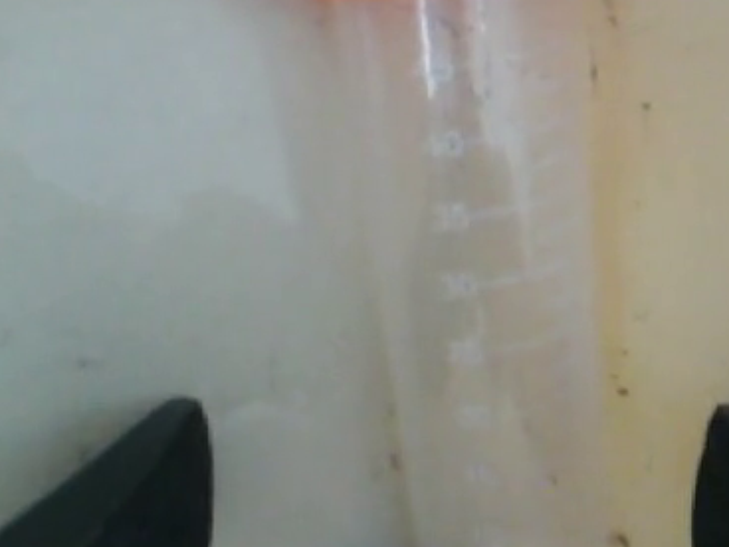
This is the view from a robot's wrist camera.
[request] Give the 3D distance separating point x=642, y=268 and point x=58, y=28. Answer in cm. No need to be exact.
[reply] 8
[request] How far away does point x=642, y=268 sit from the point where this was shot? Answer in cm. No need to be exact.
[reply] 13
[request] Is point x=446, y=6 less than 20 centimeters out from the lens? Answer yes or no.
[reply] Yes.
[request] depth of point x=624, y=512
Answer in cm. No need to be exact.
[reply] 15
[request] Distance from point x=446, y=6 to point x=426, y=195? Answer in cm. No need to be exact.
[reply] 2
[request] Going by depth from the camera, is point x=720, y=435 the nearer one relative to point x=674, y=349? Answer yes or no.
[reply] Yes.
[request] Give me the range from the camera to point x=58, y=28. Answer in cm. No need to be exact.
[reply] 11
